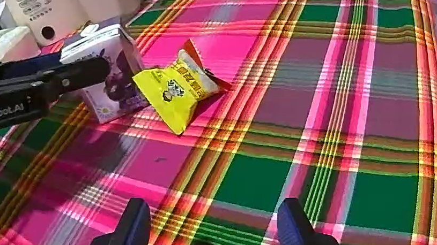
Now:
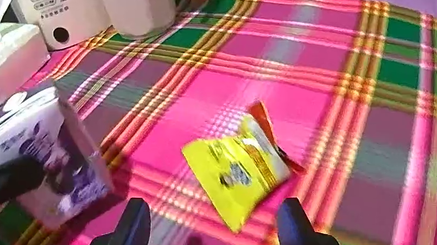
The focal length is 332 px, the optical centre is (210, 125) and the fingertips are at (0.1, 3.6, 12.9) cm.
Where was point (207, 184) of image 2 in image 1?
[154, 102]
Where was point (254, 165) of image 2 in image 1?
[185, 80]
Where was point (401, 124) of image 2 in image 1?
[318, 47]
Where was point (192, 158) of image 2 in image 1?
[141, 82]
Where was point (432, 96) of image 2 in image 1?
[349, 24]
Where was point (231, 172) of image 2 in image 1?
[169, 88]
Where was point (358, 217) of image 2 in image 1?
[275, 113]
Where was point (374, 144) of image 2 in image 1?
[292, 63]
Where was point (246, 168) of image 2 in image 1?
[179, 83]
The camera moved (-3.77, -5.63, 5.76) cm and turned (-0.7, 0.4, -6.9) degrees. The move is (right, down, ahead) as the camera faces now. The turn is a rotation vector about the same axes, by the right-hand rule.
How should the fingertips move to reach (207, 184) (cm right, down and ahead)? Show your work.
In image 1: (154, 102)
Lens distortion: small
Without the rotation = (154, 102) rotated by (0.7, -0.4, 6.9) degrees = (155, 91)
Shift in y = 91 - 184 = -93 px
Pixels from centre = 91 - 125 = -34 px
Depth = (focal length · move down - pixels from centre · move ahead) / shift = (332 · (-5.63) - (-34) · 5.76) / (-93) = (-1869.16 - (-195.84)) / (-93) = -1673.32 / (-93) = 18.0 cm
Right of the camera = (x - centre x) · depth / focal length = (207 - 210) · 18.0 / 332 = -0.2 cm
Down from the camera = (y - centre y) · depth / focal length = (184 - 125) · 18.0 / 332 = 3.2 cm
From the fingertips = (right, down, depth) - fingertips = (-0.2, 3.2, 18.0) - (0.1, 3.6, 12.9) = (-0.3, -0.4, 5.1) cm
Between the fingers? no
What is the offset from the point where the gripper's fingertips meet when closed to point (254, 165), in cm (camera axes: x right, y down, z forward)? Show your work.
In image 1: (185, 80)
Lens distortion: small
Without the rotation = (185, 80) rotated by (0.7, -0.4, 6.9) degrees = (188, 73)
Shift in y = 73 - 165 = -92 px
Pixels from centre = 73 - 125 = -52 px
Depth = (focal length · move down - pixels from centre · move ahead) / shift = (332 · (-5.63) - (-52) · 5.76) / (-92) = (-1869.16 - (-299.52)) / (-92) = -1569.64 / (-92) = 17.1 cm
Right of the camera = (x - centre x) · depth / focal length = (254 - 210) · 17.1 / 332 = 2.3 cm
Down from the camera = (y - centre y) · depth / focal length = (165 - 125) · 17.1 / 332 = 2.1 cm
From the fingertips = (right, down, depth) - fingertips = (2.3, 2.1, 17.1) - (0.1, 3.6, 12.9) = (2.2, -1.5, 4.2) cm
Between the fingers? no
